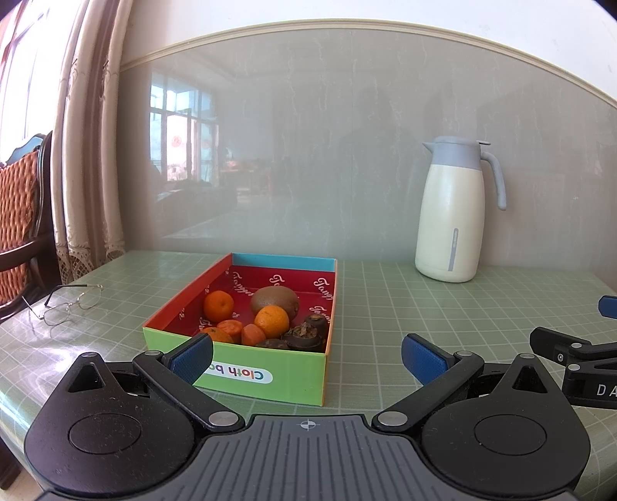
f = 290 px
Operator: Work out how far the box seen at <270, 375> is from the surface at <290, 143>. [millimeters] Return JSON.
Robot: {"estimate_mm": 496}
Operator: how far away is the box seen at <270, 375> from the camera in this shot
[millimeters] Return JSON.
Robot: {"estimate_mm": 214}
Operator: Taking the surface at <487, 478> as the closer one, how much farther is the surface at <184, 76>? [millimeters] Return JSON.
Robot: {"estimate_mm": 509}
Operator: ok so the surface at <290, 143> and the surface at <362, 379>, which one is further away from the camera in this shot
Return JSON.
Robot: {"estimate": "surface at <290, 143>"}
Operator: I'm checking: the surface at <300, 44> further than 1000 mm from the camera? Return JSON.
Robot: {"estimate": false}
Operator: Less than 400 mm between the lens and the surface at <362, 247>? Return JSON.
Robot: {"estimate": false}
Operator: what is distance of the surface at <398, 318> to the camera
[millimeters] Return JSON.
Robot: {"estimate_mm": 370}
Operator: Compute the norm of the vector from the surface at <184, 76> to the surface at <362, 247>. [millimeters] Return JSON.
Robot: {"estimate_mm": 599}
